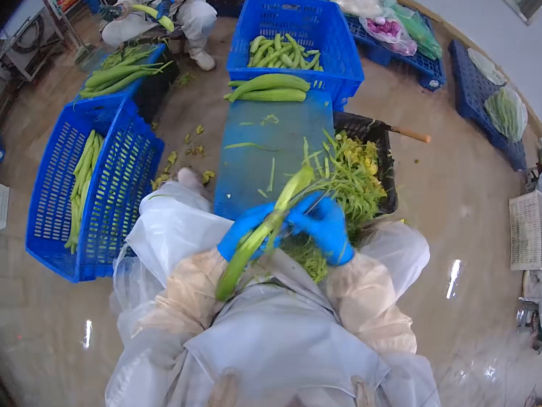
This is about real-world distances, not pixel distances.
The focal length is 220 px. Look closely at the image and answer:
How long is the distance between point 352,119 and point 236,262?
67.5 centimetres

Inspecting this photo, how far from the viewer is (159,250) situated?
42.4 centimetres

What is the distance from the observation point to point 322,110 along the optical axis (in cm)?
68.6

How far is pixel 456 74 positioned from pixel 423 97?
1.919 ft

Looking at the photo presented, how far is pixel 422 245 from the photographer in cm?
44.9

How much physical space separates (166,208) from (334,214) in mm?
323

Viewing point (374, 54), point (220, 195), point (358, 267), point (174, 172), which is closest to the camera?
point (358, 267)

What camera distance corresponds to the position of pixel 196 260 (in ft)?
1.225

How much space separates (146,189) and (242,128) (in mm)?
559

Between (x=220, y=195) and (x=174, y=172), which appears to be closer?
(x=220, y=195)

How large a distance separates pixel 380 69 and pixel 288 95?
3.132 feet

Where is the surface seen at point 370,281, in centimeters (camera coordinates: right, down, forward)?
(18.0, 14.0, 35.7)

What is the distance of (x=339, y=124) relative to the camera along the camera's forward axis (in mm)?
770

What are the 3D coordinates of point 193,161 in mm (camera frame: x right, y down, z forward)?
(-356, -194, 970)

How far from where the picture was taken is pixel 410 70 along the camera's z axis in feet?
3.491

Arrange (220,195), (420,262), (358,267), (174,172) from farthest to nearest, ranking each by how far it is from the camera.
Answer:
(174,172), (220,195), (420,262), (358,267)

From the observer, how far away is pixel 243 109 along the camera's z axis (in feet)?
2.180

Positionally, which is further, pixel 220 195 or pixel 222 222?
pixel 220 195

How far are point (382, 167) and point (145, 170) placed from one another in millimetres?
961

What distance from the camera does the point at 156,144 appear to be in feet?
3.017

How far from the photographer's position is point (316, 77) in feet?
2.220

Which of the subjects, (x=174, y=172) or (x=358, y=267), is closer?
(x=358, y=267)

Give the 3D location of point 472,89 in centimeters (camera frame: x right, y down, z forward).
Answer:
(154.4, -93.6, 102.2)
